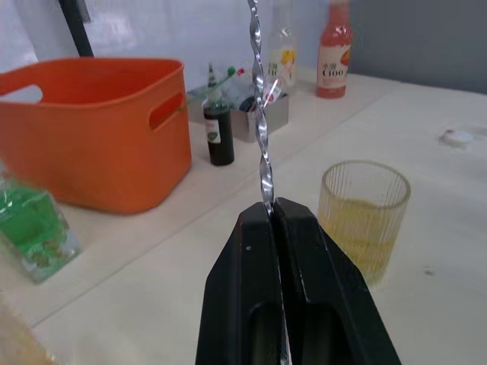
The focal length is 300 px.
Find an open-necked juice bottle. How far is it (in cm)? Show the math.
Location: (335, 41)
Edges: (320, 47), (349, 50)
Span in pixels = sqrt((349 - 320)**2 + (50 - 47)**2) = 29 px
Real span ~ 6.0 cm
Depth = focal length * real span / span in pixels = 300 * 6.0 / 29 = 62.1 cm
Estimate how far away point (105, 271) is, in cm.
31.1
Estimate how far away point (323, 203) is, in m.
0.240
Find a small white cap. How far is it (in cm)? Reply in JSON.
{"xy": [455, 138], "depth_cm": 43.7}
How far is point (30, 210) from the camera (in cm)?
27.8
